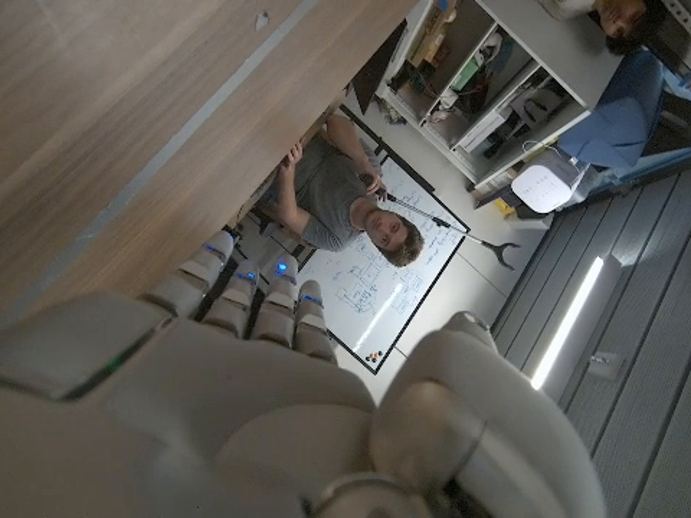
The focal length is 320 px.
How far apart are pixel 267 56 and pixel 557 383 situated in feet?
6.538

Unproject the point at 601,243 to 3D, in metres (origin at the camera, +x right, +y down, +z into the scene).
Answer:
(1.678, -0.088, 2.164)

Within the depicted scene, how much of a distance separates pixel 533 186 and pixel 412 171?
80.2cm

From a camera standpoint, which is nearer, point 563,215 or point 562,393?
point 562,393

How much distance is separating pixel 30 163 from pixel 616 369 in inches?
81.63

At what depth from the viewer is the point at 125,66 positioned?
19.3 centimetres

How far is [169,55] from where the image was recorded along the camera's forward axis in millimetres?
216

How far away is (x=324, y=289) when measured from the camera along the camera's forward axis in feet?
6.735

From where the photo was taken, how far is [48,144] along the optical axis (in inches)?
7.09

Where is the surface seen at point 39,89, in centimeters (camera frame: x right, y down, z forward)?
(-15.5, -7.9, 15.8)

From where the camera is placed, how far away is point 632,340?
1.570 metres

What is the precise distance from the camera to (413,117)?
2.592m

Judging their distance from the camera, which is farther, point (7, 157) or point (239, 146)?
point (239, 146)

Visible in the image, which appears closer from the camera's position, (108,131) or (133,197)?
(108,131)

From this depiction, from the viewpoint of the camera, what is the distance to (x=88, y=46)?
0.166 meters

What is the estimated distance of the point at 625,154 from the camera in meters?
1.922

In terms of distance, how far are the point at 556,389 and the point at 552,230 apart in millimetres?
1458

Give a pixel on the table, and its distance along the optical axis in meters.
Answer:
[52,117], 0.173 meters
